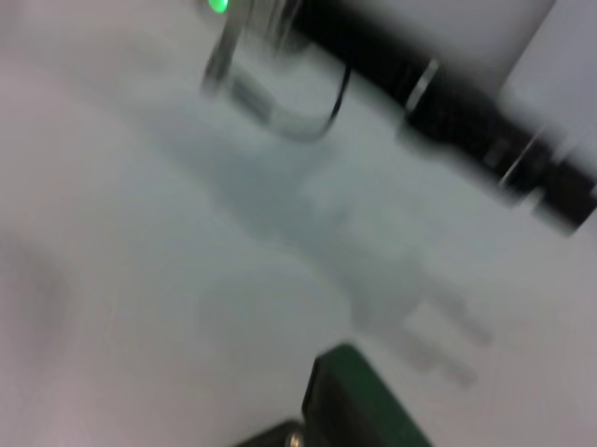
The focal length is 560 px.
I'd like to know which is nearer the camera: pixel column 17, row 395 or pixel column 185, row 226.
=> pixel column 17, row 395
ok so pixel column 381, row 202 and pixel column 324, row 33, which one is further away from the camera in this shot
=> pixel column 381, row 202
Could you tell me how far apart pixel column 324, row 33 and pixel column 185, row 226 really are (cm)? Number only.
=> 15.1
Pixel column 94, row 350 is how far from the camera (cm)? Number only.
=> 27.5
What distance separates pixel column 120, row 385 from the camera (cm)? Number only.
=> 26.8
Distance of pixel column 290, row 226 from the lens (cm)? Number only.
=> 39.4
